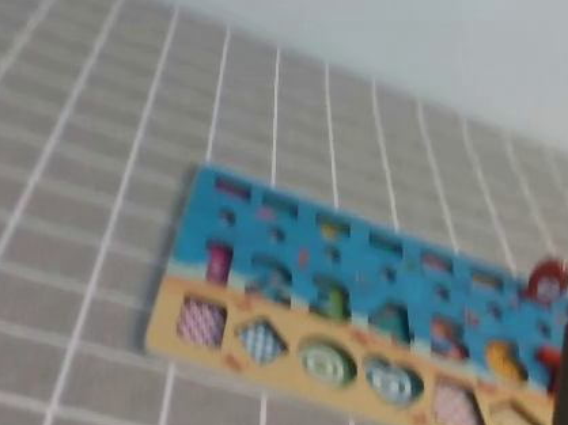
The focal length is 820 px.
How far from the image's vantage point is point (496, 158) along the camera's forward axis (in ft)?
2.438

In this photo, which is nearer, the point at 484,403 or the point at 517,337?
the point at 484,403

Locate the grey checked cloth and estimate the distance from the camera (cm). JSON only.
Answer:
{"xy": [21, 274], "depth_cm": 41.8}

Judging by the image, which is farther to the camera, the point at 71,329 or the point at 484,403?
the point at 484,403

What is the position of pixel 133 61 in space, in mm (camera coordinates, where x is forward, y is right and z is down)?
(639, -115, -116)

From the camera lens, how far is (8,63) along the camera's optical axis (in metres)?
0.571

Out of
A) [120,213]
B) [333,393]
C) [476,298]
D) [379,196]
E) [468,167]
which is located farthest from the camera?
[468,167]

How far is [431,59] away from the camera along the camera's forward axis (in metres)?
0.765

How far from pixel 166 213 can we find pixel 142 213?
0.016 meters

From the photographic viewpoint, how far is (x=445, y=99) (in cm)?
78.7

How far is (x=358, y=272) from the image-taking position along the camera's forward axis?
0.516 metres

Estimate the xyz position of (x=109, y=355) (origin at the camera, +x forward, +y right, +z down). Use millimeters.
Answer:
(396, -82, 67)

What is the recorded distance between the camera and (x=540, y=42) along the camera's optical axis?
2.457ft

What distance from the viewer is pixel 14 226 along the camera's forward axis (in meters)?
0.445

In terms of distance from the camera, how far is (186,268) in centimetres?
45.9

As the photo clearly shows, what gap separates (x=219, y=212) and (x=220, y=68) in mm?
210

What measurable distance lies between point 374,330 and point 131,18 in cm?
36.5

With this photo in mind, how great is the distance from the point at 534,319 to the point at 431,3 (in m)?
0.320
